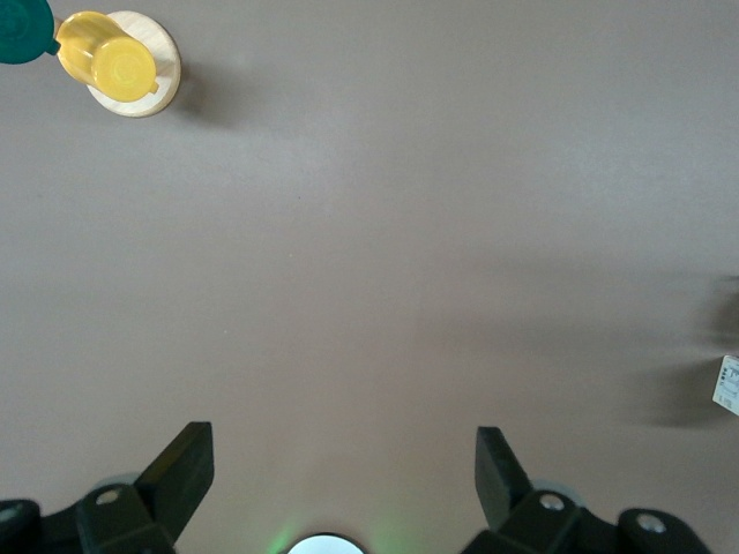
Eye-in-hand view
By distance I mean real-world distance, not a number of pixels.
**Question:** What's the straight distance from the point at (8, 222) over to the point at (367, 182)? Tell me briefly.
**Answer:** About 53.0 cm apart.

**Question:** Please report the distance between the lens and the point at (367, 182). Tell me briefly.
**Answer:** Looks like 61.5 cm.

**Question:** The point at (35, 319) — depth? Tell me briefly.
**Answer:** Around 67.8 cm.

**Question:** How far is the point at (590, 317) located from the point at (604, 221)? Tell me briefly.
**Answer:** Roughly 13.8 cm in a straight line.

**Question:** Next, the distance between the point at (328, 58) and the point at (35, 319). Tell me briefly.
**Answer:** About 58.5 cm.

